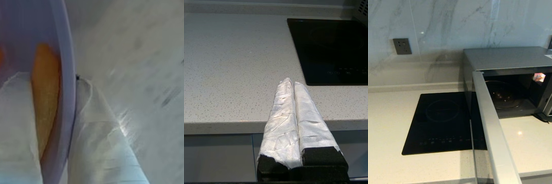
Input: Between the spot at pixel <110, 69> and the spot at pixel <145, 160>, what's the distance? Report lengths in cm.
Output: 5
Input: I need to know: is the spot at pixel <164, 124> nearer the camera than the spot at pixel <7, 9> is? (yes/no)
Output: No
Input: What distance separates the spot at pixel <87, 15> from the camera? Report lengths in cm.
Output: 14
